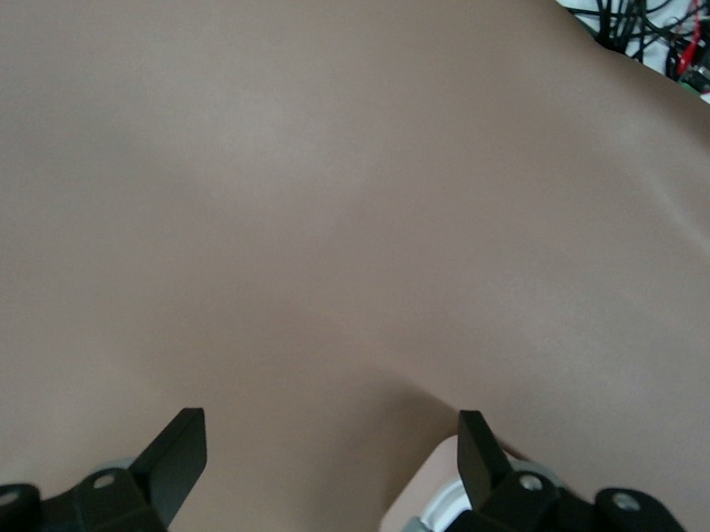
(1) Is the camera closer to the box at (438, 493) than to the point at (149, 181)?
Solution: Yes
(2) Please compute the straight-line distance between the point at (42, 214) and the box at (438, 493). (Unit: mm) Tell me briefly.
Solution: The 3D distance between the point at (42, 214) and the box at (438, 493) comes to 570 millimetres.
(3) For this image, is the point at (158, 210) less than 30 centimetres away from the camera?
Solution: No
